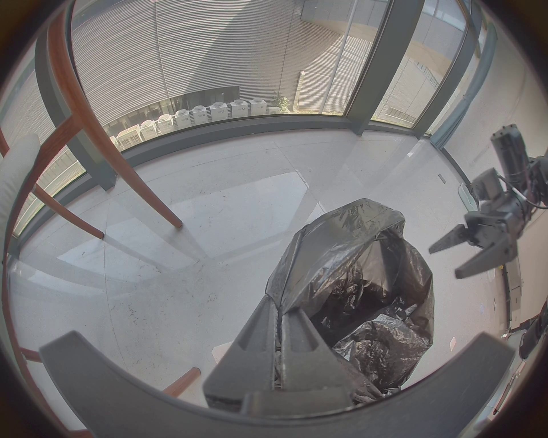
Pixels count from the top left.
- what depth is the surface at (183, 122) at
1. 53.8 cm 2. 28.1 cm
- 1
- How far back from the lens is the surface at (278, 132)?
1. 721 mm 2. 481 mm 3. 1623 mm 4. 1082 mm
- 1
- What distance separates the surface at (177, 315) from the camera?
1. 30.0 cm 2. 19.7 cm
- 1
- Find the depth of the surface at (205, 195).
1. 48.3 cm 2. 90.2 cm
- 1
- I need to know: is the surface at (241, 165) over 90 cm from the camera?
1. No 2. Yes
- 1
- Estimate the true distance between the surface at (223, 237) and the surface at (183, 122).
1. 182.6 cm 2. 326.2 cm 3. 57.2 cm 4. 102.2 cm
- 3
